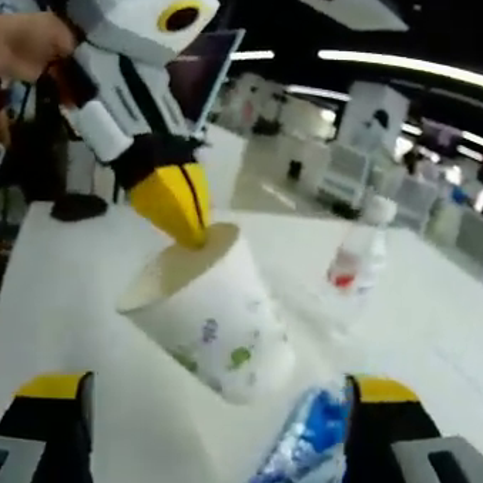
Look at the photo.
Given the bottle and the thin white strip @ (346, 56), return the one farther from the camera.
the thin white strip
What is the depth value of the white paper cup? Answer in centimeters. A rough figure will do.
12 cm
What width must the gripper clear to close on the white paper cup? Answer in centimeters. A rough figure will do.
6 cm
